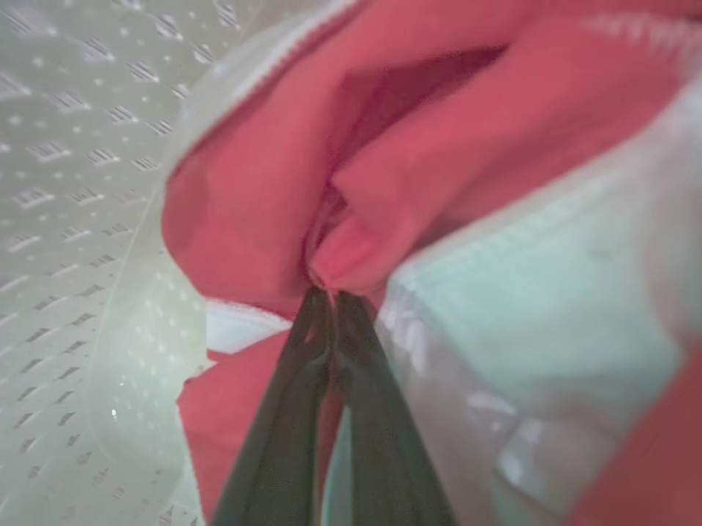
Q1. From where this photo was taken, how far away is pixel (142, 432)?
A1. The camera sees pixel (142, 432) at a depth of 154 mm.

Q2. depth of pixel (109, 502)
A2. Pixel (109, 502) is at a depth of 151 mm.

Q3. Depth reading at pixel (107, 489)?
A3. In this image, the depth of pixel (107, 489) is roughly 151 mm.

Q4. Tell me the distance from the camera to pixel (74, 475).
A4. From where the picture was taken, pixel (74, 475) is about 139 mm away.

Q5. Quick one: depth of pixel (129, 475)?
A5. The photo places pixel (129, 475) at a depth of 157 mm.

